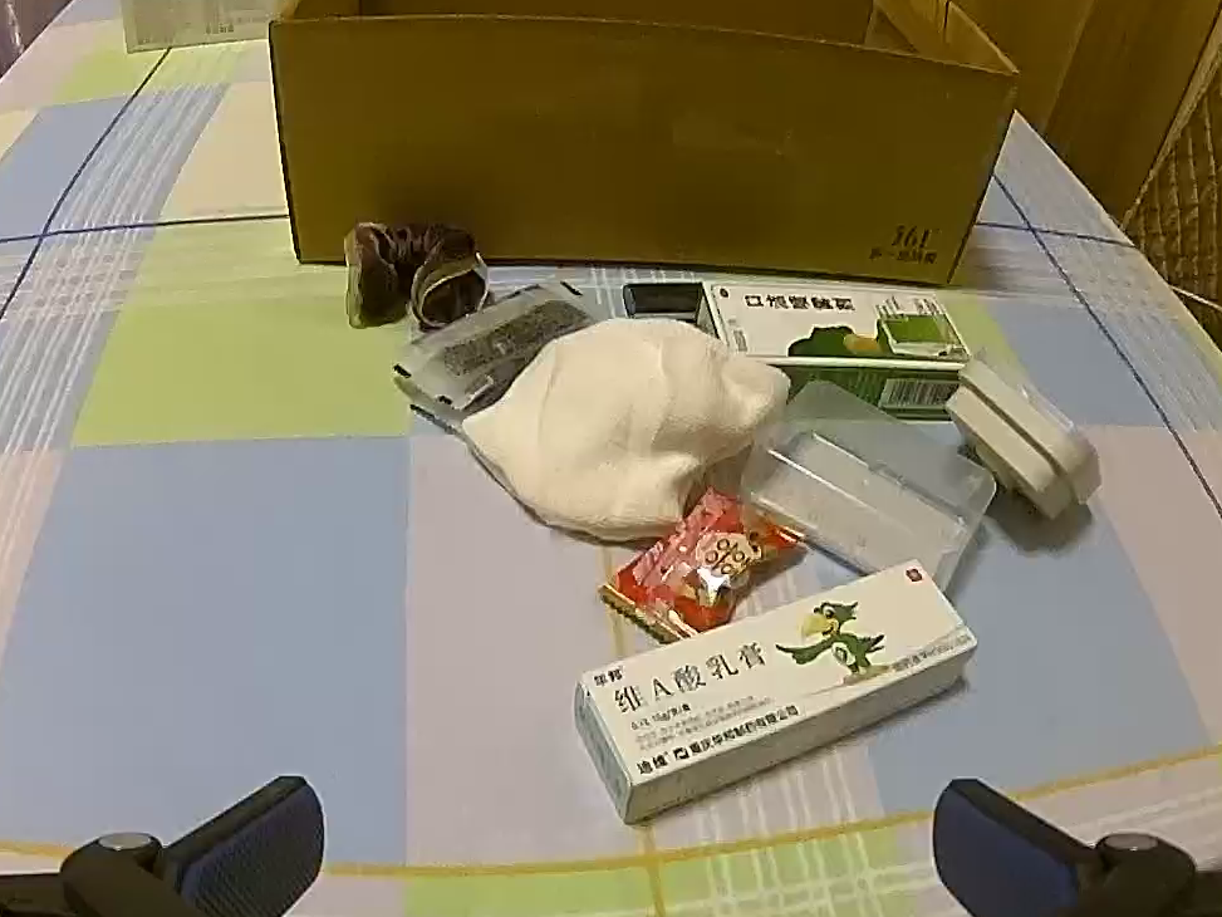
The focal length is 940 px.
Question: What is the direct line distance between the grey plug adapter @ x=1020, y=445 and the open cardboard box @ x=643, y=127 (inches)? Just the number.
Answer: 8.2

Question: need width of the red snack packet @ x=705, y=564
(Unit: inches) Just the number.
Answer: 1.3

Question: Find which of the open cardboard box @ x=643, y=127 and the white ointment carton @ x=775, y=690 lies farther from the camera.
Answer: open cardboard box

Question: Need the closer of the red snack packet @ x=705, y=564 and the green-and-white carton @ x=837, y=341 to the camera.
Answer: red snack packet

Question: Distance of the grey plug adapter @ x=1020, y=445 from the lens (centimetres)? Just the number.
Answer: 33.0

